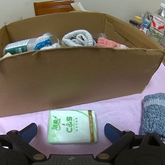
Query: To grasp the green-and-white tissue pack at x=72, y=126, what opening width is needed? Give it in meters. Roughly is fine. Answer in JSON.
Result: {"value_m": 0.04}
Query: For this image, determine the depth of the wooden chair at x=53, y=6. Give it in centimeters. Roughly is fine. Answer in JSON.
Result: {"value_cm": 75}
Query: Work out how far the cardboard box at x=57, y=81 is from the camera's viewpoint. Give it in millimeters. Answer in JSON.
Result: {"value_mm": 119}
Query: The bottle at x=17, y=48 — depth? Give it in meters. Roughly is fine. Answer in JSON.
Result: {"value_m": 0.19}
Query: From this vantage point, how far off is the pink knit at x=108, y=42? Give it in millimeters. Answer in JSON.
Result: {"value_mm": 183}
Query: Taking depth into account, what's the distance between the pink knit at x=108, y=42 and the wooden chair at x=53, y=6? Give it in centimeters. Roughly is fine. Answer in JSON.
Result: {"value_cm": 96}
